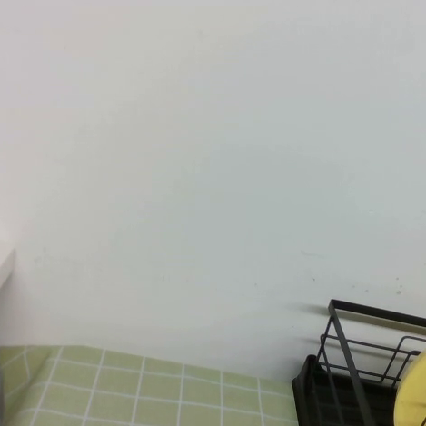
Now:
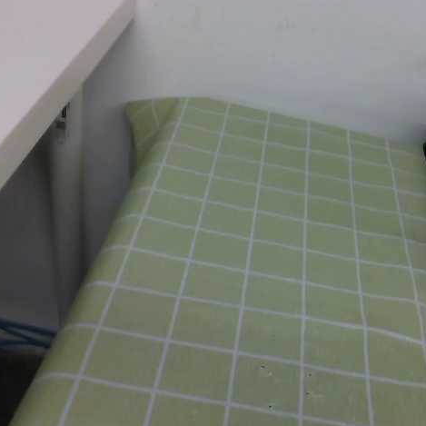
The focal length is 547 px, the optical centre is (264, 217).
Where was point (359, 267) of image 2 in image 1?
out of view
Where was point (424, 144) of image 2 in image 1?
[293, 381]
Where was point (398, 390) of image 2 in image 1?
out of view
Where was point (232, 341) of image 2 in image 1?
out of view
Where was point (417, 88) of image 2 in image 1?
[282, 332]
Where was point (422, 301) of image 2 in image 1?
out of view
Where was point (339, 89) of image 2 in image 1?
[211, 334]
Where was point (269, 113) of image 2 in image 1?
[144, 359]
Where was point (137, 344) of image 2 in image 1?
out of view
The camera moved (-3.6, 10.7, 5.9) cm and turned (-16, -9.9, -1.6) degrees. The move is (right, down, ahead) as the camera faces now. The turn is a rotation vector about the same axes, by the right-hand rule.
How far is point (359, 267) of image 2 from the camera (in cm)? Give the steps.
In image 1: out of view, so can't triangulate
Estimated depth ≈ 51.0 cm
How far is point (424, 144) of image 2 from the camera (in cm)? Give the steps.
In image 1: (293, 381)
Lens distortion: small
Corrected for the turn = (293, 381) rotated by (16, 9.9, 1.6) degrees = (384, 227)
Parallax in y = 227 - 144 = 83 px
Pixels from centre = 227 - 217 = 10 px
Depth = (focal length · move down - pixels from centre · move ahead) / parallax = (547 · 10.7 - 10 · 5.9) / 83 = (5852.9 - 59) / 83 = 5793.9 / 83 = 69.8 cm
